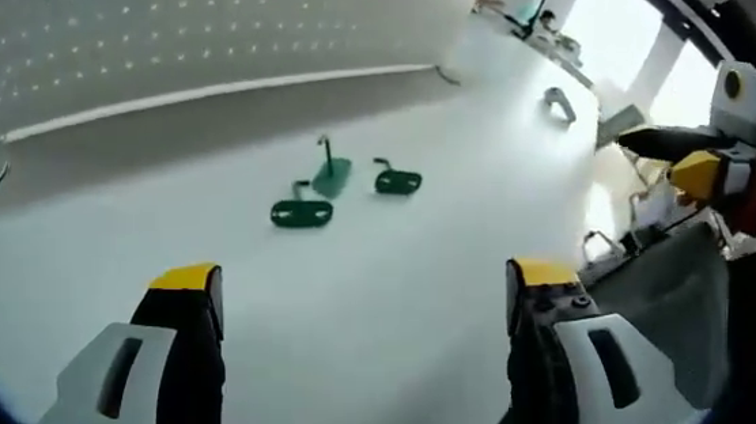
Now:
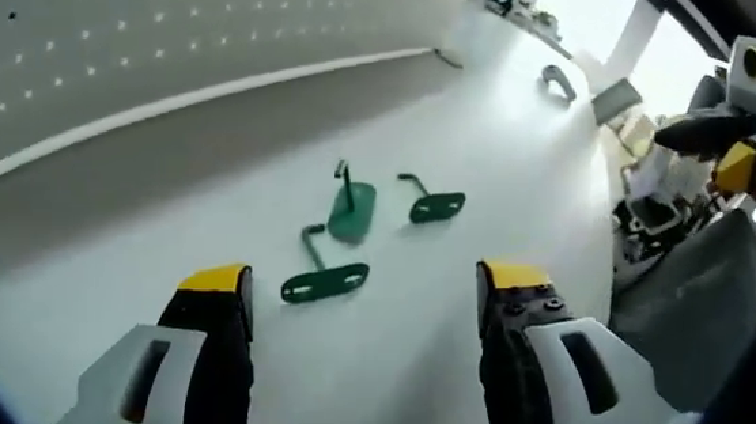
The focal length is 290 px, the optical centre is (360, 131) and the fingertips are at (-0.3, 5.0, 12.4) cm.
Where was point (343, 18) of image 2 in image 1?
[344, 30]
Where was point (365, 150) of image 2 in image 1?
[350, 138]
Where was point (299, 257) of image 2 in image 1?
[288, 196]
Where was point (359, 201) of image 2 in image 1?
[337, 170]
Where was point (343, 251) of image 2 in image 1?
[319, 197]
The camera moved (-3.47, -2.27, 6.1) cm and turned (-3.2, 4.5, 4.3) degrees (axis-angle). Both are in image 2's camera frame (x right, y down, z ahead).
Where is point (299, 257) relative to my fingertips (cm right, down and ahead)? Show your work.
Match in image 1: (288, 196)
Lens distortion: too large to triangulate
Estimated depth ≈ 14.1 cm
Right of the camera ≈ -3.2 cm
Down from the camera ≈ 6.7 cm
Offset = (right, down, depth) - fingertips = (-3.2, 6.7, 14.1) - (-0.3, 5.0, 12.4) = (-2.9, 1.7, 1.7) cm
Would the fingertips close on that exact spot? no
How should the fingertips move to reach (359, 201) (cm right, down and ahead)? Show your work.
Match in image 1: (337, 170)
Lens distortion: small
Corrected for the turn = (337, 170) rotated by (3.2, -4.5, -4.3) degrees = (317, 156)
Shift in y = 156 - 201 = -45 px
Pixels from centre = 156 - 131 = 25 px
Depth = (focal length * move down - pixels from centre * move ahead) / shift = (290 * (-2.27) - 25 * 6.1) / (-45) = (-658.3 - 152.5) / (-45) = -810.8 / (-45) = 18.0 cm
Right of the camera ≈ -0.1 cm
Down from the camera ≈ 4.5 cm
Offset = (right, down, depth) - fingertips = (-0.1, 4.5, 18.0) - (-0.3, 5.0, 12.4) = (0.2, -0.5, 5.6) cm
Would the fingertips close on that exact spot? no
